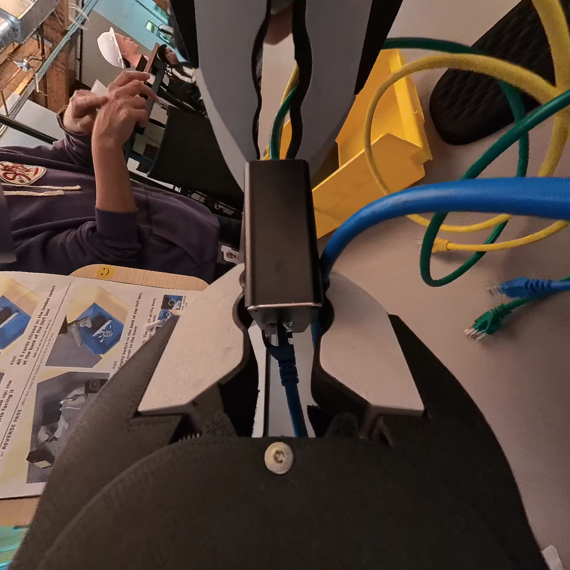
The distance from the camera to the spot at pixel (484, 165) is 5.2 inches.
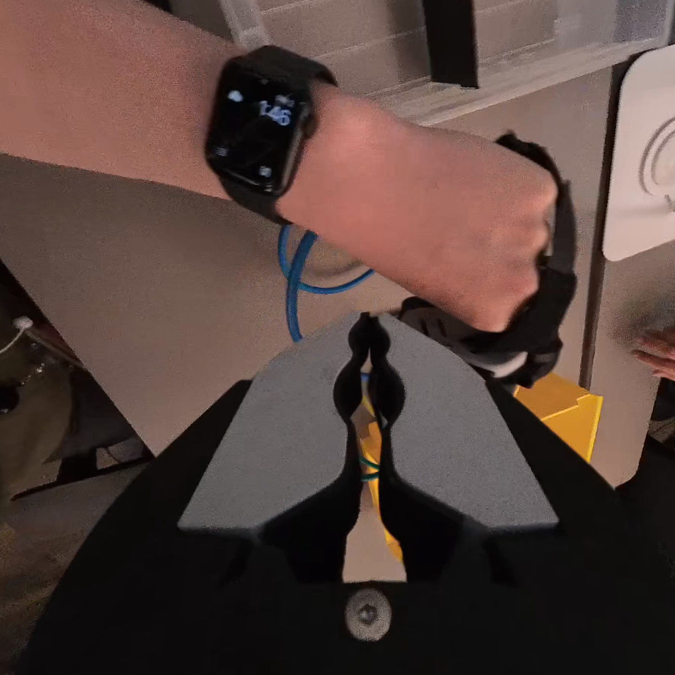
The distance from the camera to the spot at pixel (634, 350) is 22.7 inches.
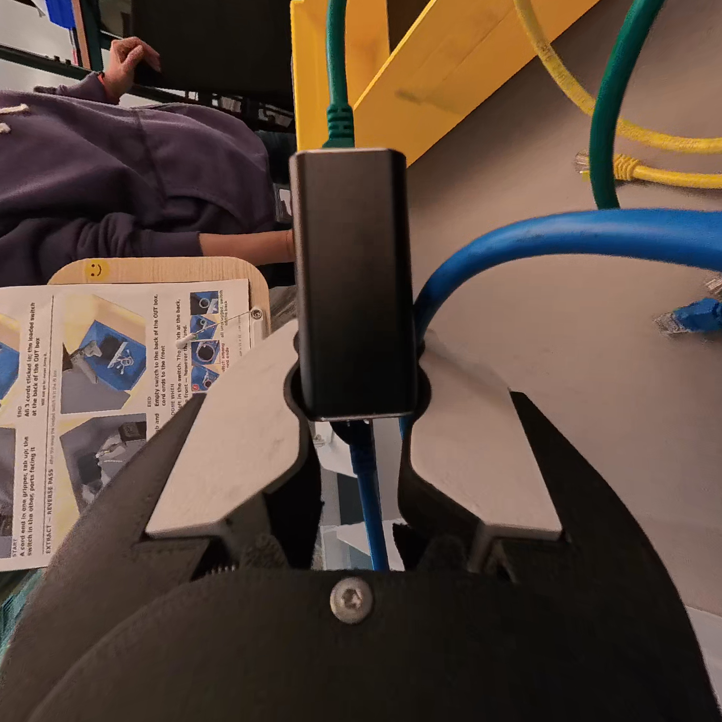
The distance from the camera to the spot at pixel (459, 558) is 2.3 inches.
